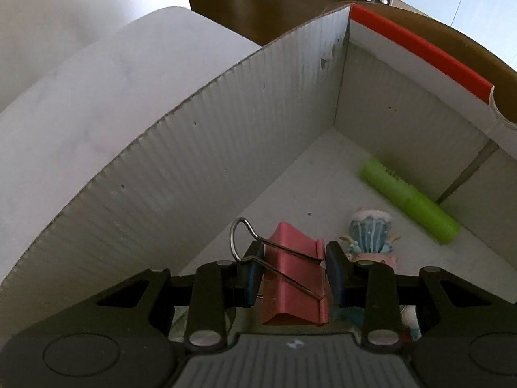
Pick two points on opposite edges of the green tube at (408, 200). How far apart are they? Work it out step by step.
Real size ≈ 1.9 cm
Edge pixels: (401, 210), (418, 190)
Size in the image = √((418 − 401)² + (210 − 190)²) = 26 px
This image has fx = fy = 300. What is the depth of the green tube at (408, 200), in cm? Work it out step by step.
Depth = focal length × real size ÷ size in the image = 300 × 1.9 ÷ 26 = 21.9 cm
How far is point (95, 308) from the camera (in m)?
0.060
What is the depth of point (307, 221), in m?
0.207
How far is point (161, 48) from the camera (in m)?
0.296
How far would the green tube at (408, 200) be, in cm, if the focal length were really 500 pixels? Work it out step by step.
Depth = focal length × real size ÷ size in the image = 500 × 1.9 ÷ 26 = 36.5 cm
